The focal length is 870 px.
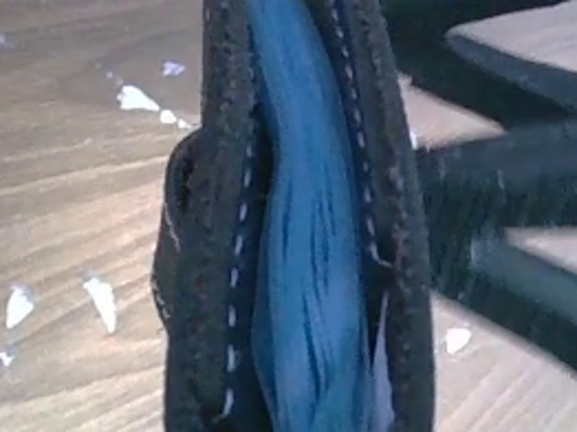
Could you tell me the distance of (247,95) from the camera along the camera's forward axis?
0.220 ft

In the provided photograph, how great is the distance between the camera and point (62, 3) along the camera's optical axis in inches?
9.21

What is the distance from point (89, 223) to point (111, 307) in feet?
0.074

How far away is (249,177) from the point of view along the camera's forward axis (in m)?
0.063

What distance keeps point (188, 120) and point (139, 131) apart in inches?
0.77

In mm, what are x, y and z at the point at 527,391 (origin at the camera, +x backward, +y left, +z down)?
(-383, -106, 77)

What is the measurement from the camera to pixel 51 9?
0.757ft

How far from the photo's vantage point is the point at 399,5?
140 mm

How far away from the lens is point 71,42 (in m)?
0.233

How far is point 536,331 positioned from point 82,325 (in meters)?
0.135

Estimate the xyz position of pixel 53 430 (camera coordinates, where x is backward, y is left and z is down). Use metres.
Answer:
(-0.209, 0.055, 0.051)

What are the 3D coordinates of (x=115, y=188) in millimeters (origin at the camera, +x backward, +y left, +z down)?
(-236, 47, -8)

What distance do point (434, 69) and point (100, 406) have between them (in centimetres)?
12.4

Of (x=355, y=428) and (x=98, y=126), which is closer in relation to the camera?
(x=355, y=428)

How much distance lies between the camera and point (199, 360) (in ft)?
0.175

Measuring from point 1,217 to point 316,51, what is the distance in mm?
155

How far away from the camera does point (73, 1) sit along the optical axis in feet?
0.776

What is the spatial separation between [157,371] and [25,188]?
0.060 m

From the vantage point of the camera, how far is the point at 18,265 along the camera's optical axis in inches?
8.27

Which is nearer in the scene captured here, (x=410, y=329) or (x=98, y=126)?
(x=410, y=329)
